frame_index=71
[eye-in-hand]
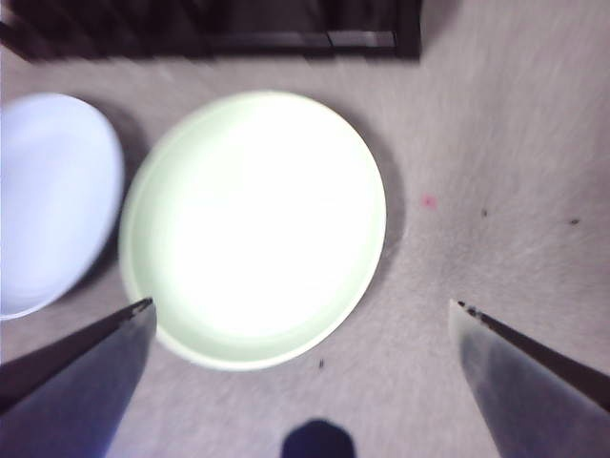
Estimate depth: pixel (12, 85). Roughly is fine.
In this image, the depth of pixel (12, 85) is roughly 17 inches.
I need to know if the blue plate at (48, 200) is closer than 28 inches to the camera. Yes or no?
Yes
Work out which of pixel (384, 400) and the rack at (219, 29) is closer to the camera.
Of the two, pixel (384, 400) and the rack at (219, 29), the one nearest the camera is pixel (384, 400).
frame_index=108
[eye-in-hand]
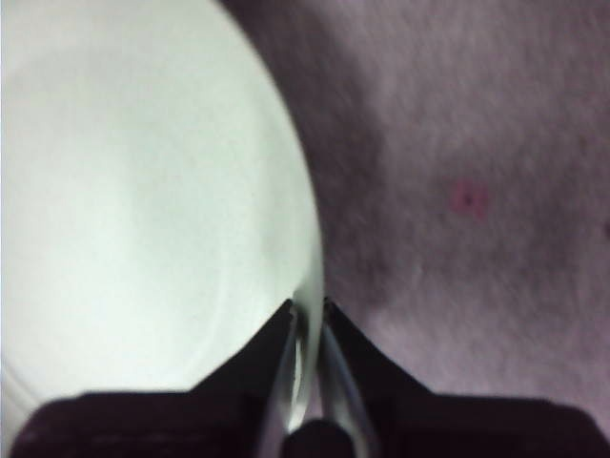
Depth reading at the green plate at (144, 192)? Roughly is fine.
In this image, the depth of the green plate at (144, 192) is roughly 6 inches.
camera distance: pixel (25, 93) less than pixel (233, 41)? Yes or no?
No
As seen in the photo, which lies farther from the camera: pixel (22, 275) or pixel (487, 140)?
Between pixel (22, 275) and pixel (487, 140), the more distant from the lens is pixel (22, 275).
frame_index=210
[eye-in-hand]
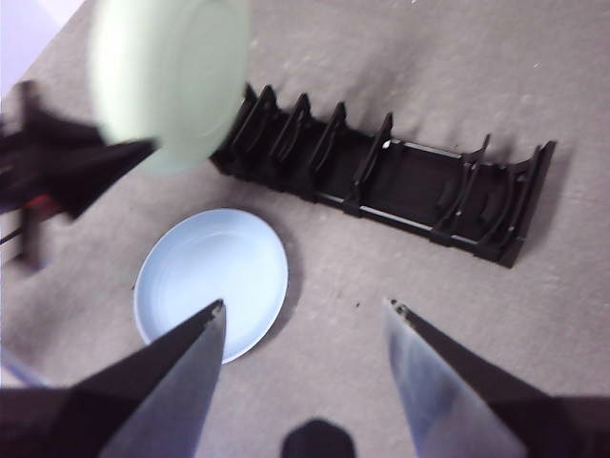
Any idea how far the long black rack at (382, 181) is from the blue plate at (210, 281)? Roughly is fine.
A straight line from the long black rack at (382, 181) to the blue plate at (210, 281) would be 10 inches long.
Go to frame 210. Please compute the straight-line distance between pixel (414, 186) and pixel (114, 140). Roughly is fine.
The vector from pixel (414, 186) to pixel (114, 140) has a length of 13 inches.
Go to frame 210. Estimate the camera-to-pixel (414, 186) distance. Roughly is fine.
Looking through the camera, pixel (414, 186) is about 21 inches away.
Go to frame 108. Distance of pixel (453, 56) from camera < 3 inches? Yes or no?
No
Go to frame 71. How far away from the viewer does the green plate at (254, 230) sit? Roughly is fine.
The green plate at (254, 230) lies at roughly 13 inches from the camera.
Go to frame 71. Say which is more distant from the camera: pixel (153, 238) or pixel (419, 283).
When pixel (153, 238) and pixel (419, 283) are compared by camera distance, the farther is pixel (153, 238).
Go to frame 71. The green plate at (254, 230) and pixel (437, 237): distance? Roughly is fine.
The distance separating the green plate at (254, 230) and pixel (437, 237) is roughly 5 inches.
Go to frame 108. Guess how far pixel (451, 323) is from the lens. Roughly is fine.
The depth of pixel (451, 323) is 5 inches.
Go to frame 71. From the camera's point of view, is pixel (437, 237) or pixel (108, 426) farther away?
Out of pixel (108, 426) and pixel (437, 237), the one further from the camera is pixel (437, 237).
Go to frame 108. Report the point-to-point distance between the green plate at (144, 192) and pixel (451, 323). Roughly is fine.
The distance of the green plate at (144, 192) from pixel (451, 323) is about 5 inches.
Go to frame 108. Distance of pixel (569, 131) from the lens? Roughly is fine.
Pixel (569, 131) sits 5 inches from the camera.
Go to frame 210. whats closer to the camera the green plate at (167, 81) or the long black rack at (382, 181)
Between the long black rack at (382, 181) and the green plate at (167, 81), the nearer to the camera turns out to be the green plate.
